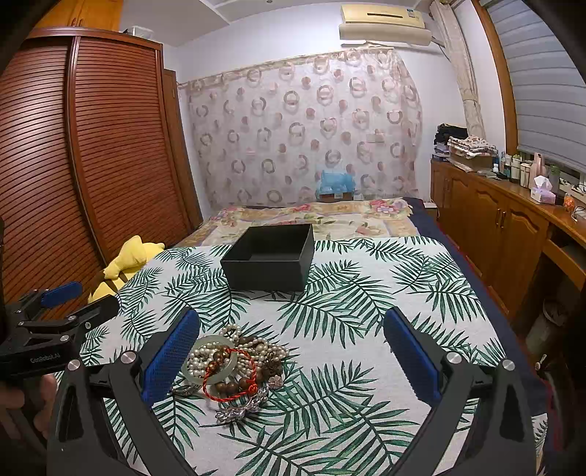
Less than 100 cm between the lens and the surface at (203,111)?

No.

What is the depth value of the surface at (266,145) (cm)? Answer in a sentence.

The depth is 205 cm.

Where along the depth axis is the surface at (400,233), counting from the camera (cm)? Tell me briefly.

Around 106 cm.

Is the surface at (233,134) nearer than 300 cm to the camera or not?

Yes.

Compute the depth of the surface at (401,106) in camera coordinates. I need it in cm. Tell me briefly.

Around 162 cm.

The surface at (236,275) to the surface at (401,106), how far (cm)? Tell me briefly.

Roughly 217 cm.

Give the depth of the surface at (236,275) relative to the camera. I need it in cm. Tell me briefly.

Approximately 35 cm.

